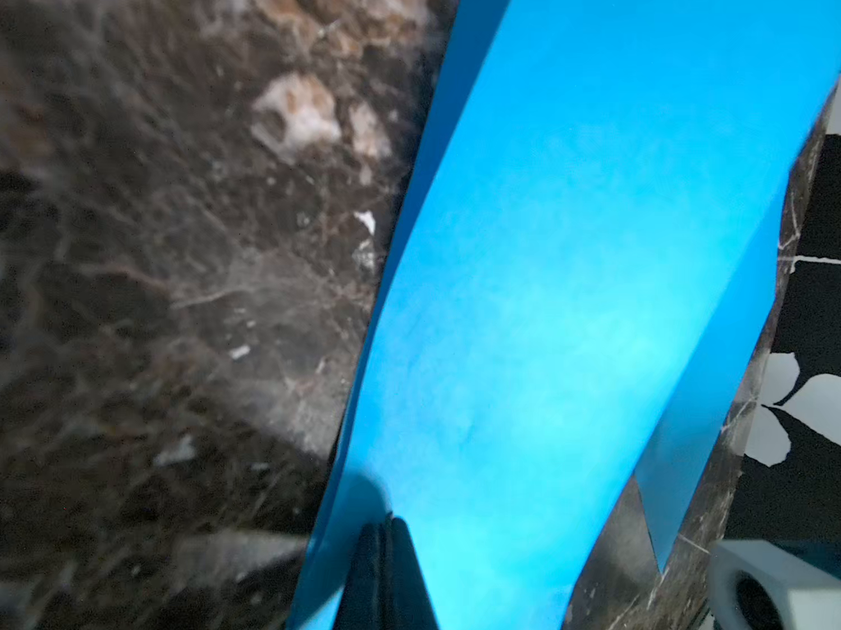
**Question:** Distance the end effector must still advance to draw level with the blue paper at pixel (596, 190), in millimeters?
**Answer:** 27 mm

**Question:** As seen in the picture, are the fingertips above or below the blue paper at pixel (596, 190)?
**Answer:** below

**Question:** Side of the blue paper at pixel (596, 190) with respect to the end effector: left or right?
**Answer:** right

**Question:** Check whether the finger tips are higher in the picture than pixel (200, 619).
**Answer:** yes

